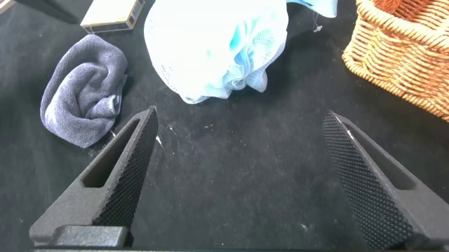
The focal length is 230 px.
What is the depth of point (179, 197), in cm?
21.7
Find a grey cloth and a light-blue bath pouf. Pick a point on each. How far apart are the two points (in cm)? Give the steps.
Grey cloth: pixel (83, 88), depth ~ 26.9 cm
Light-blue bath pouf: pixel (218, 42), depth ~ 18.6 cm
Offset across the image ~ 16.3 cm
Depth offset = 26.9 - 18.6 = 8.3 cm
Distance = sqrt(offset across the image**2 + depth offset**2) = sqrt(16.3**2 + 8.3**2) = 18.3 cm
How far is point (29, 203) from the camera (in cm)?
26.7
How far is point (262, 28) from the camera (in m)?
0.185
